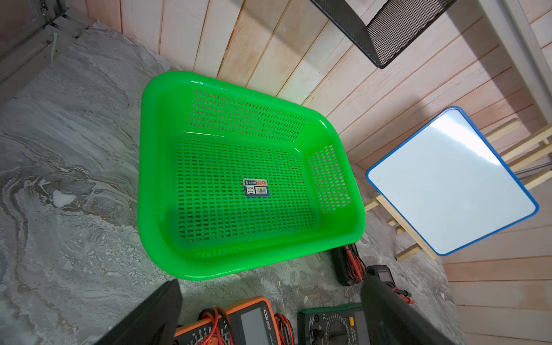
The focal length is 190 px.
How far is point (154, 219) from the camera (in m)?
0.194
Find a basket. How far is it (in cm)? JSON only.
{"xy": [245, 266], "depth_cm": 22.0}
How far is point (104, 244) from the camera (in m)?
0.236
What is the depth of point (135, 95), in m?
0.328
